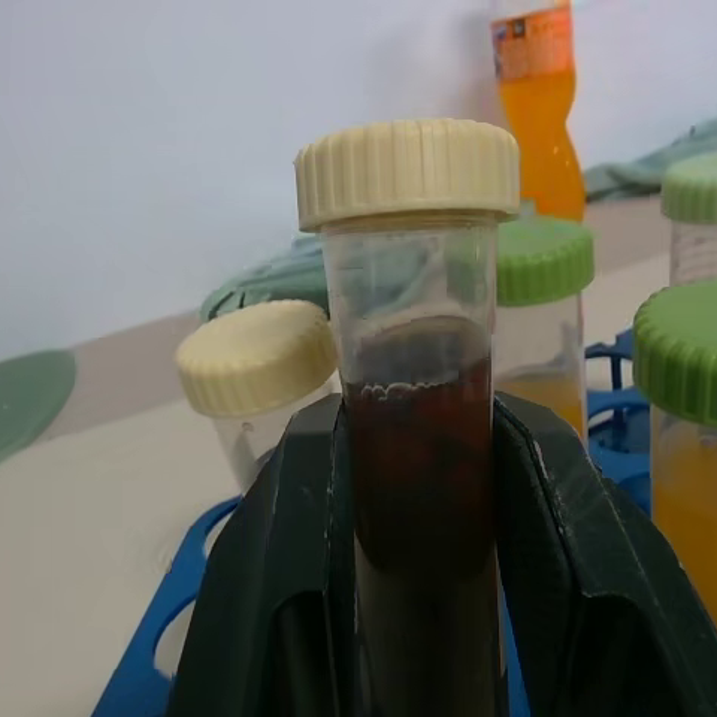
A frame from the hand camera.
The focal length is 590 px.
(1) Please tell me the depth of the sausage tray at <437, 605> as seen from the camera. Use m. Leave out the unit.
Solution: sausage tray not found
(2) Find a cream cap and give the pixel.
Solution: <407, 172>
